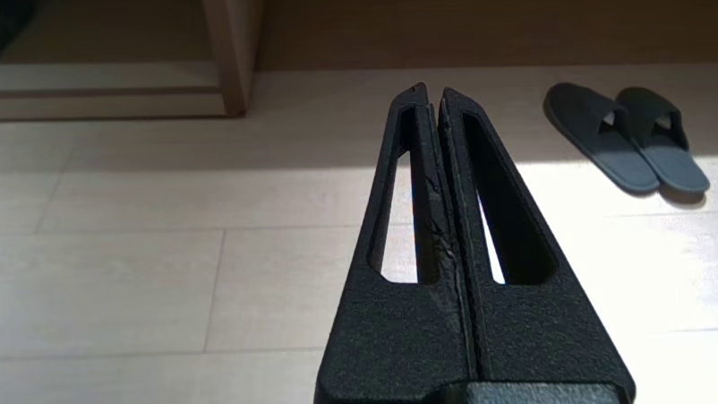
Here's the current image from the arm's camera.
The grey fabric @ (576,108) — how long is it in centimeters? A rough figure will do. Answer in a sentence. I make the grey fabric @ (576,108) about 26 centimetres.
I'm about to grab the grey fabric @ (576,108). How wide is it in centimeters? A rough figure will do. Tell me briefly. Probably around 11 centimetres.
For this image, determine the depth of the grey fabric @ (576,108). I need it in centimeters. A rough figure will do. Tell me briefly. 106 centimetres.
